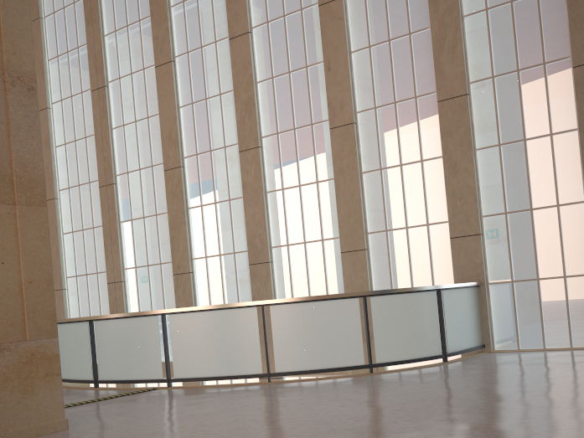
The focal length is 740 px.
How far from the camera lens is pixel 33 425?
1080 cm

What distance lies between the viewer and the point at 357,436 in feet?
28.6

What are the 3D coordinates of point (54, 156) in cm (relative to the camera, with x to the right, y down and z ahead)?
(-913, -241, 2862)

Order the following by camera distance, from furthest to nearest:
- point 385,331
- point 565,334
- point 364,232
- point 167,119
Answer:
point 167,119, point 364,232, point 565,334, point 385,331

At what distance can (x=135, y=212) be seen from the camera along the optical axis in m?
26.0

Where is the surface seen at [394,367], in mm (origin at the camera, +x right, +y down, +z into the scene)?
(2773, 4016, 19911)

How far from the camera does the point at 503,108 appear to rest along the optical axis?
60.9 ft

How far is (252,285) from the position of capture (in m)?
22.6

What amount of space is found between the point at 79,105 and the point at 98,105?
1291mm

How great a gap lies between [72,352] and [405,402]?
33.8ft

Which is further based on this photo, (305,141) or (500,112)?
(305,141)

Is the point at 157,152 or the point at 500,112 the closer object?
the point at 500,112

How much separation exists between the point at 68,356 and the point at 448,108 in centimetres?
1155

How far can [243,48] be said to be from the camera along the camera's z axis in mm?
23185

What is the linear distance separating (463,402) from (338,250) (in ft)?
34.9

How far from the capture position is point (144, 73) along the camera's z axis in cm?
2583

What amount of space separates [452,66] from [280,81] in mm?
5489

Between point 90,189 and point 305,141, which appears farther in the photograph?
point 90,189

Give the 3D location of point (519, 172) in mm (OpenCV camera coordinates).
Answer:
(5466, -1109, 18261)

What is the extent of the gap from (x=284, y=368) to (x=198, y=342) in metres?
2.02

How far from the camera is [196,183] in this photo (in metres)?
24.3

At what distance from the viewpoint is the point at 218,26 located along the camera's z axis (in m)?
24.0

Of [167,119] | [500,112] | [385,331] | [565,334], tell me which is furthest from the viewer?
[167,119]
